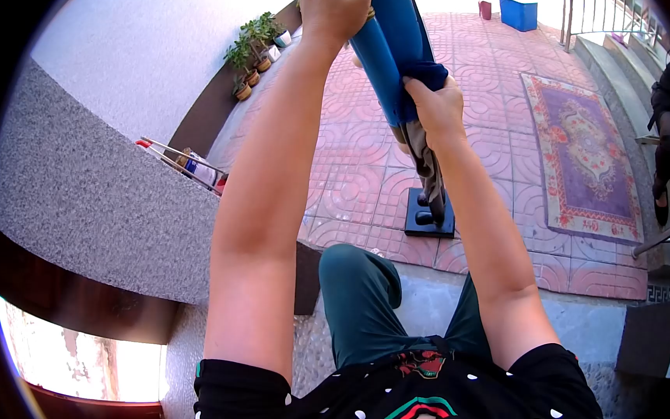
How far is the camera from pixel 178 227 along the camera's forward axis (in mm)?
448

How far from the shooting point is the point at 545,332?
0.497ft

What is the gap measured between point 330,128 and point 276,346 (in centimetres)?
136.0

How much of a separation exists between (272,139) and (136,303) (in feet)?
5.19

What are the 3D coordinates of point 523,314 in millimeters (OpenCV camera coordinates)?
(212, 116, 189)

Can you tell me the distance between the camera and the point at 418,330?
0.76 meters

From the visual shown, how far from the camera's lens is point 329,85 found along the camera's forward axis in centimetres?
158.5

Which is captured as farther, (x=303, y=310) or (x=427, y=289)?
(x=303, y=310)

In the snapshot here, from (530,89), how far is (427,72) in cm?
129.5

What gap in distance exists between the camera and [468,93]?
3.549 ft

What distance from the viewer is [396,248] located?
92.2cm

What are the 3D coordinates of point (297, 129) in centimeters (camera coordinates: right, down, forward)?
(-3.3, -6.9, 19.8)

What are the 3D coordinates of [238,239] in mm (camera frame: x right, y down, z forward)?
(-82, 24, 190)

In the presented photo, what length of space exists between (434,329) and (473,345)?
0.46 metres

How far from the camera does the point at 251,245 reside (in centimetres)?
19.1

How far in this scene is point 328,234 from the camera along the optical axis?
1092mm

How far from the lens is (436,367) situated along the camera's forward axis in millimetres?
240

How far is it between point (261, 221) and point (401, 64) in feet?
0.96

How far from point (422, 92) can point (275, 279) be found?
27.2 centimetres
